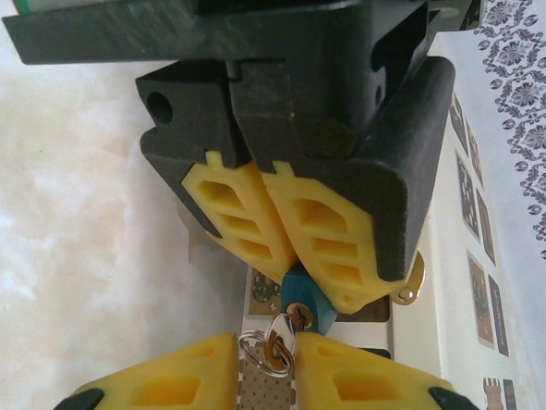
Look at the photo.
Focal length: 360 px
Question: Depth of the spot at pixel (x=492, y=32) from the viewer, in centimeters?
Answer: 51.0 centimeters

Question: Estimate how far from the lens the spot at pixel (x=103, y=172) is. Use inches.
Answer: 6.9 inches

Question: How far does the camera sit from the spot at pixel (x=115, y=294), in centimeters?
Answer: 16.6 centimeters

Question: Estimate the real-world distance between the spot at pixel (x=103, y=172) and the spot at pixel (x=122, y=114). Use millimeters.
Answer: 35 millimeters

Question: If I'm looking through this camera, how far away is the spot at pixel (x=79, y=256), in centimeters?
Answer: 16.0 centimeters

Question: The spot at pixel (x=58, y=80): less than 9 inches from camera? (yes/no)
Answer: yes

